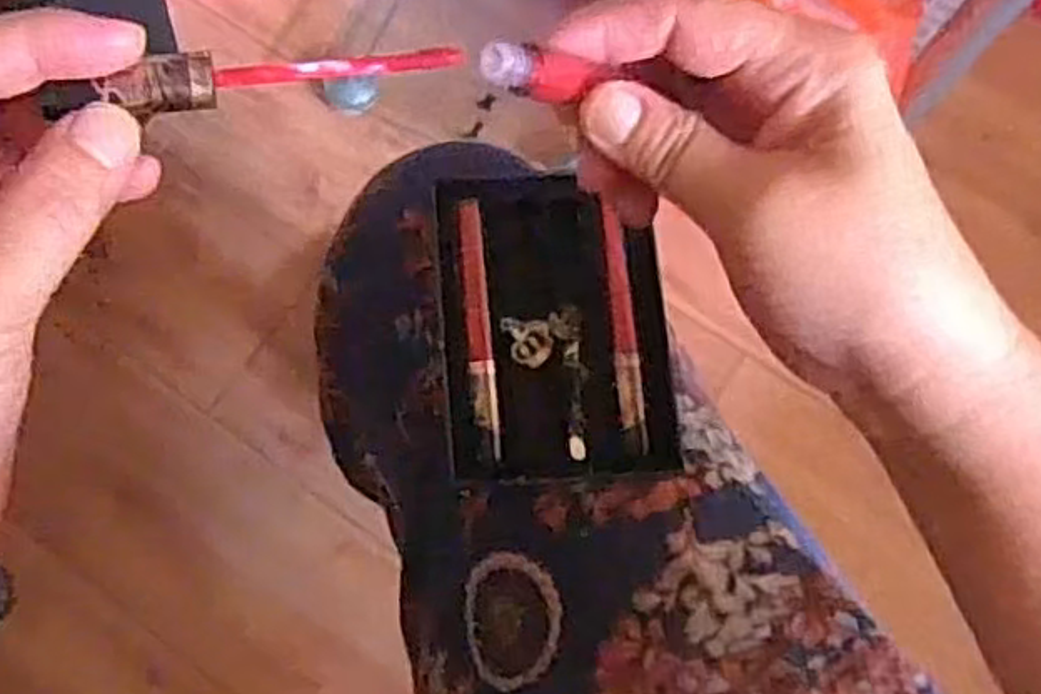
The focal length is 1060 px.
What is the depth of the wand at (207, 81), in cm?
24.7
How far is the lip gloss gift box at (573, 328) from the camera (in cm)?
40.9
